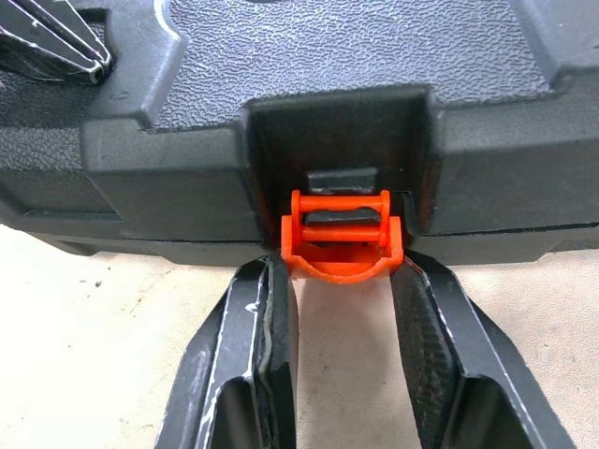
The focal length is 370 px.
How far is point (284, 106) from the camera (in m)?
0.068
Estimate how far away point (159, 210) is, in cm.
8.2
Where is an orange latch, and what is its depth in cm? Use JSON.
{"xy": [350, 254], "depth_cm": 9.3}
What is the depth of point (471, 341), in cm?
6.1
